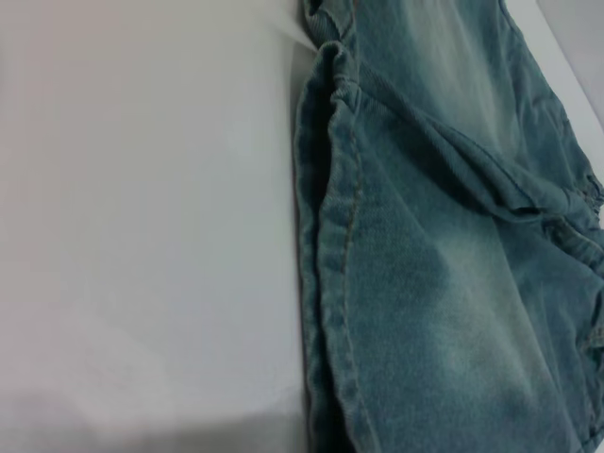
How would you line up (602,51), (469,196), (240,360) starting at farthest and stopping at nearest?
(602,51), (469,196), (240,360)

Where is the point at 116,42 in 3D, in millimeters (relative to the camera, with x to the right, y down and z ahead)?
(-47, -49, 152)

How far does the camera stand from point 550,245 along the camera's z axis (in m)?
0.404

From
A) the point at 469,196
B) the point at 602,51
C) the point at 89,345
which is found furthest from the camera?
the point at 602,51

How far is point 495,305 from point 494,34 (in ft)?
0.707

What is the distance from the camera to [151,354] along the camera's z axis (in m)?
0.145

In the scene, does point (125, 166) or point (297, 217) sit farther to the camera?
point (297, 217)

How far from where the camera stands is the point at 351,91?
0.684 ft

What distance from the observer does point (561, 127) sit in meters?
0.547

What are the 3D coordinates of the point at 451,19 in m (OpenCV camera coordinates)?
(0.098, -0.132, 0.365)

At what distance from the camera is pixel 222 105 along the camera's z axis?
7.11 inches

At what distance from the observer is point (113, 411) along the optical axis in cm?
13.4

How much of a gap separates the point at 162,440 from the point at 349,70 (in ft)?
0.453

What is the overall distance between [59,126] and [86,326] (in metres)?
0.046

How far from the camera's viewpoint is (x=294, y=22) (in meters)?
0.222

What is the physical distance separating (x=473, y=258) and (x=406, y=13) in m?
0.137

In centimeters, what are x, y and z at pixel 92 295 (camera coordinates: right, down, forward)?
(-4.7, 1.5, 13.4)

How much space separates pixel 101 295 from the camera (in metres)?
0.136

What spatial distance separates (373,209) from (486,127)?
0.196 meters

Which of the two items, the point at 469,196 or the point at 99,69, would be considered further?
the point at 469,196

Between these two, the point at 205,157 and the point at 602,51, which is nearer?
the point at 205,157

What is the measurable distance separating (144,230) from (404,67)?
191 mm

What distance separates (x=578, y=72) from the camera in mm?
735
